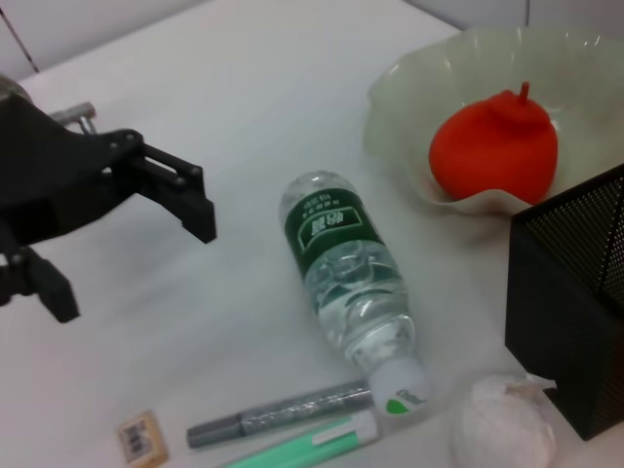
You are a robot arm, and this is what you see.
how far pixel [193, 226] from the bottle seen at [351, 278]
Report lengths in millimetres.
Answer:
Roughly 99 mm in a straight line.
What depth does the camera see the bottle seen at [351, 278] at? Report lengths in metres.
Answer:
That's 0.346 m.
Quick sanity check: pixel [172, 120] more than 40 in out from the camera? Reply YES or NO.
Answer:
NO
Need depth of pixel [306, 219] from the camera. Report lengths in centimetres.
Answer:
Pixel [306, 219] sits about 38.5 cm away.
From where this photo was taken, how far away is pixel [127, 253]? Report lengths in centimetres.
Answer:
It's roughly 48.3 cm from the lens.
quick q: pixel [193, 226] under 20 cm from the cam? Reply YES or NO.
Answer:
NO
